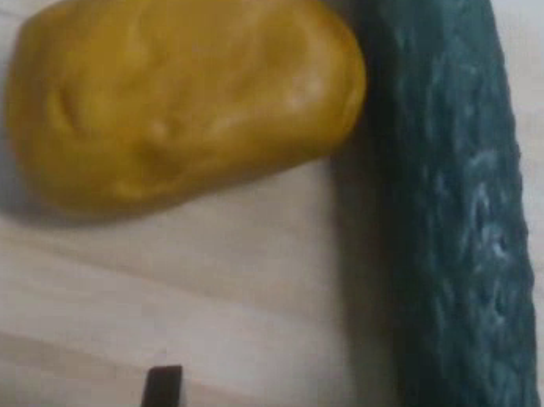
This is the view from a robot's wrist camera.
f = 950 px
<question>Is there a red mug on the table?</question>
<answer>No, there's no mug in view.</answer>
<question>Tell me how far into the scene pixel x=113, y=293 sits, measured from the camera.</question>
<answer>25.6 centimetres.</answer>
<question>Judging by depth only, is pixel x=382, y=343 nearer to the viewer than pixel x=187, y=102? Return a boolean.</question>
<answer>False</answer>
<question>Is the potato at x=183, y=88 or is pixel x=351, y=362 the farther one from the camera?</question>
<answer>Pixel x=351, y=362.</answer>
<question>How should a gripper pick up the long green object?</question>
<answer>Close the jaws gently across its narrow width, near the middle of its length, so it stays balanced.</answer>
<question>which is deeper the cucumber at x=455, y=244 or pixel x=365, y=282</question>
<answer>Pixel x=365, y=282.</answer>
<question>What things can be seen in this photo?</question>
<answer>A lumpy yellow-brown object like a potato, a dark green cucumber and a small dark tip at the bottom edge, all over a pale wooden surface.</answer>
